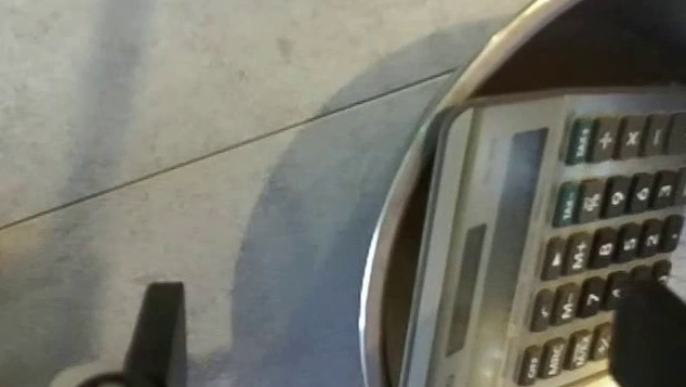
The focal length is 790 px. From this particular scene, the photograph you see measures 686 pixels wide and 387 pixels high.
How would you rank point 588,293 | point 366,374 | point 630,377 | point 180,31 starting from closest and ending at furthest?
point 630,377
point 366,374
point 180,31
point 588,293

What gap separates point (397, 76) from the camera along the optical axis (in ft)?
0.894

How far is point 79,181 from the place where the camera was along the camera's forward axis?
24.8 centimetres

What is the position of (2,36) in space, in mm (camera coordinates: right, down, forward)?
(-102, -47, 229)

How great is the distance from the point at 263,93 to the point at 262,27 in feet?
0.069

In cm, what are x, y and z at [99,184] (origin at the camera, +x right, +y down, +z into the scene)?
(-7.9, -0.3, 25.0)

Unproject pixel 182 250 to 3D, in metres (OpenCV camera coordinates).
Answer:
(-0.055, 0.020, 0.265)

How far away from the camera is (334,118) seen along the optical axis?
0.269m

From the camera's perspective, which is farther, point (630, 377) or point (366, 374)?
point (366, 374)

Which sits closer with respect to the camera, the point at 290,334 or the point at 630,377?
the point at 630,377

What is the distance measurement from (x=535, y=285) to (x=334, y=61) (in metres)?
0.095

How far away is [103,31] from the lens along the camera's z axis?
0.238 metres

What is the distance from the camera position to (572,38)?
9.90 inches

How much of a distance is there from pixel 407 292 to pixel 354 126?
0.078 meters

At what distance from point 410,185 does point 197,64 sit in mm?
89

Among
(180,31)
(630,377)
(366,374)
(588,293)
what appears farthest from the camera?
(588,293)

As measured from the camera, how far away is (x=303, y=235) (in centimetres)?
27.7

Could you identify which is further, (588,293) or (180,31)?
(588,293)

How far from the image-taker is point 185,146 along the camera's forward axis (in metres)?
0.256

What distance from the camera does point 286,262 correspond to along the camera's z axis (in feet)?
0.913

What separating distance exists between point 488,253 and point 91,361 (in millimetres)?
140

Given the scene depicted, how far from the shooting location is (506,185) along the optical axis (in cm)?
21.7

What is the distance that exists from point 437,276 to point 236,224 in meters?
0.088
